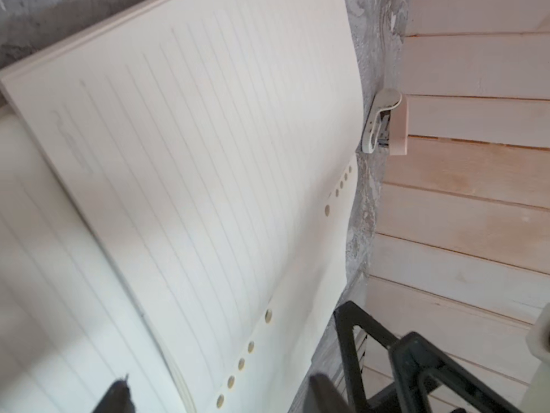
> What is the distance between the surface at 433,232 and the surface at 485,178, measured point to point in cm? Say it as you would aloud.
Nine centimetres.
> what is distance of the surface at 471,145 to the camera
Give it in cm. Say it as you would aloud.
Fifty-two centimetres.
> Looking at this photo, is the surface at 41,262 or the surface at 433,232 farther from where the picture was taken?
The surface at 433,232.
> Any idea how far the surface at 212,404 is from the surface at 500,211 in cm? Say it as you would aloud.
Forty-six centimetres.
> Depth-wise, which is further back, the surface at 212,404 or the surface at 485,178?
The surface at 485,178.
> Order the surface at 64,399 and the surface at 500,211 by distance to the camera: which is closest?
The surface at 64,399.
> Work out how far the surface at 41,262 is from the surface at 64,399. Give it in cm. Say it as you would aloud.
Four centimetres.
